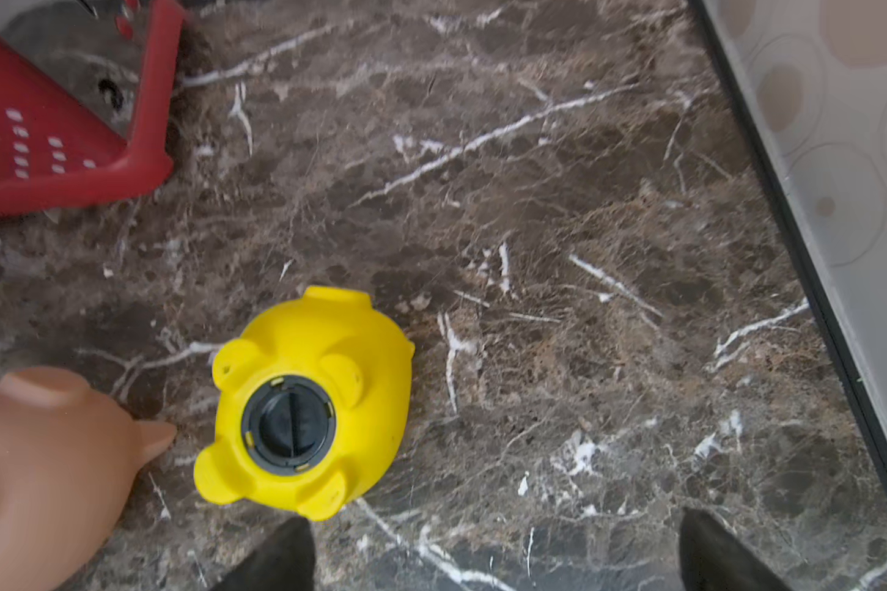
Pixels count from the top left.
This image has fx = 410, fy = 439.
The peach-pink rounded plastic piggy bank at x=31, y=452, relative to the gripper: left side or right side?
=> left
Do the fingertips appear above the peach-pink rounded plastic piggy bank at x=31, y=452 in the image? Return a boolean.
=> false
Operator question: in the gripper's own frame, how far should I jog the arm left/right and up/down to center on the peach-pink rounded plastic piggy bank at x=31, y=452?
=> left 23.0 centimeters; down 6.4 centimeters
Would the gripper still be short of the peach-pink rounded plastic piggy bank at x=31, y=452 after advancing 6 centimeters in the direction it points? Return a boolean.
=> true
